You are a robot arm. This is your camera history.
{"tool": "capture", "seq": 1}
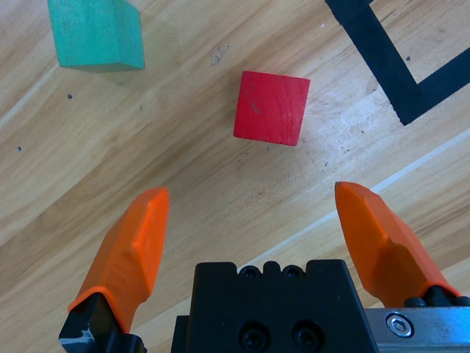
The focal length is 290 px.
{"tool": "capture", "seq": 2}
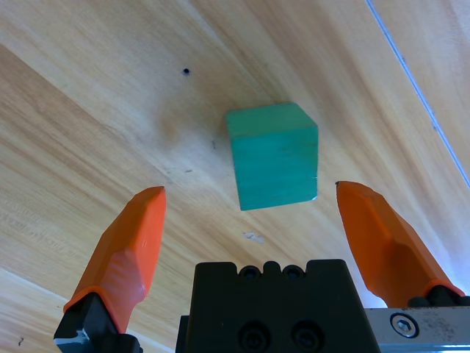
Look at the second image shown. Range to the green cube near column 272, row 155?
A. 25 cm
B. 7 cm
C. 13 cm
C
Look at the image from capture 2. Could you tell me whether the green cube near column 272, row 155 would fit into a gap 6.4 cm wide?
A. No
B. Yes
B
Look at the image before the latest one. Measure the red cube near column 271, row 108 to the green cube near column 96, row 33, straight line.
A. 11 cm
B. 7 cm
A
